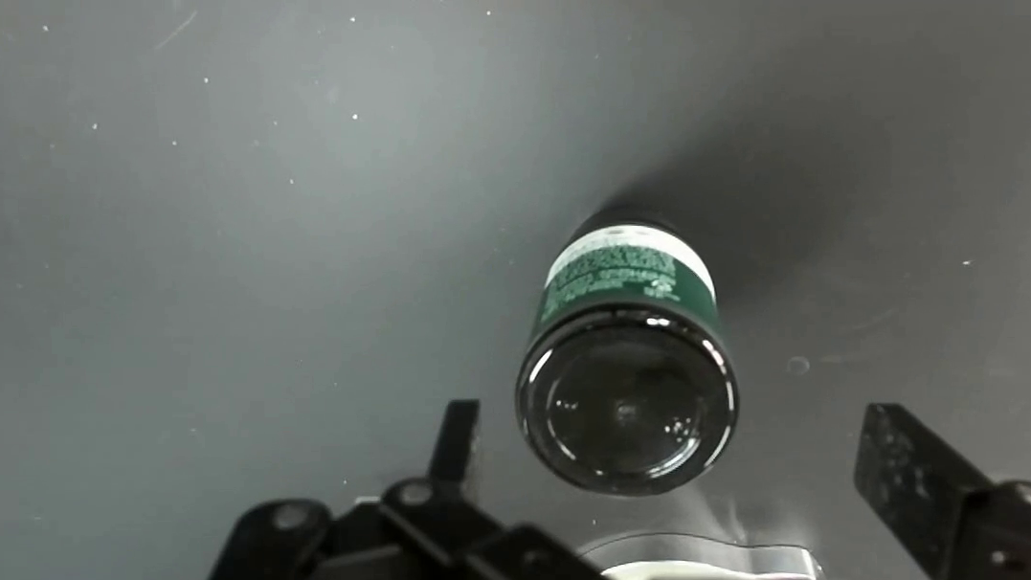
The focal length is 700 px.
object width the bottle: 5.7 centimeters
